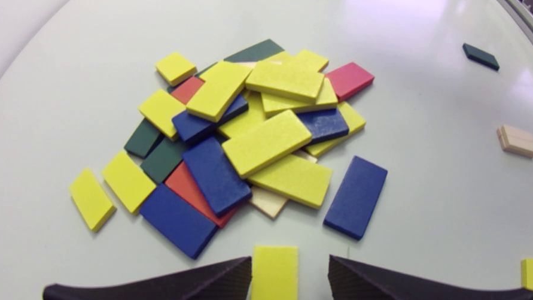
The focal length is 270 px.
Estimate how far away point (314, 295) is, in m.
0.122
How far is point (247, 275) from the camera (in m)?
0.130
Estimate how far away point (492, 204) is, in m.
0.140
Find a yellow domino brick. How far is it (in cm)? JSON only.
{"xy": [274, 259], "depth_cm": 12.5}
